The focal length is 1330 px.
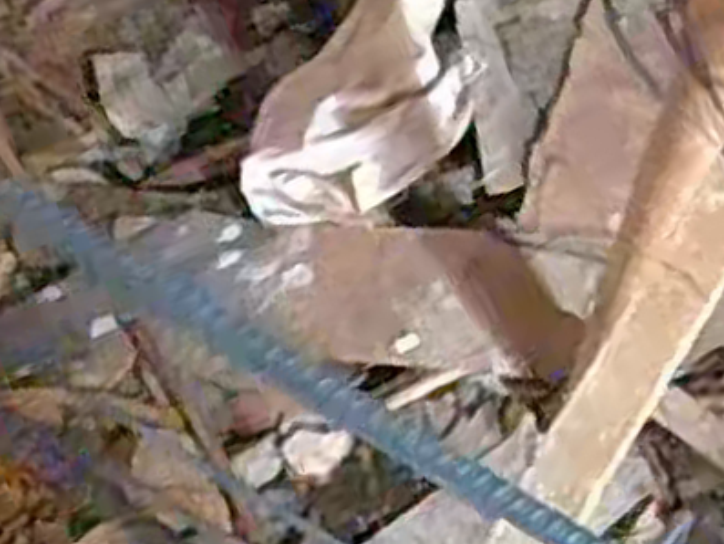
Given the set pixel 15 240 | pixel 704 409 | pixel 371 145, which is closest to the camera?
pixel 704 409

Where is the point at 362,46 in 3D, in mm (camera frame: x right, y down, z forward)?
(1, -286, 1701)

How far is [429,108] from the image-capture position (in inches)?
58.55

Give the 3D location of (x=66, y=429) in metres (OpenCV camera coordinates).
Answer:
(-0.341, 0.183, 1.550)

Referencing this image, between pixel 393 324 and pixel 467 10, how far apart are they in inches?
14.42

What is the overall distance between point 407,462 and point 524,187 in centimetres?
33.4

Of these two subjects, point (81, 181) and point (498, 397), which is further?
point (81, 181)

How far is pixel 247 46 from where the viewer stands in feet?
5.891

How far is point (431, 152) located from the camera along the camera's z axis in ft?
4.929

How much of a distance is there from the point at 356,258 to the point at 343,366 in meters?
0.125

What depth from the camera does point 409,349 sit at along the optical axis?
151.5cm

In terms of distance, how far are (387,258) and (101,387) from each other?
0.368 meters

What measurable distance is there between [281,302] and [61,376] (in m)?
0.277

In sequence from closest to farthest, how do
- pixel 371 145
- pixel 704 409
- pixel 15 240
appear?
pixel 704 409, pixel 371 145, pixel 15 240

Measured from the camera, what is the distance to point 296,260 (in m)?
1.557

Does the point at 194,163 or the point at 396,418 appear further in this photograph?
the point at 194,163

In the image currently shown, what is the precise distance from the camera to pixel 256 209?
1.570 m

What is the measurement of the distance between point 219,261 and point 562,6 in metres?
0.496

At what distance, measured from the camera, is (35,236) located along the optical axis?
1.669 m

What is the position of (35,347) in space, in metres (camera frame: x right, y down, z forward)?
(-0.388, 0.090, 1.599)

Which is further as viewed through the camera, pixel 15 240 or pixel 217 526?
pixel 15 240

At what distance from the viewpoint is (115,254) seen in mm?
1637

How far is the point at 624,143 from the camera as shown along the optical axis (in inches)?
58.13
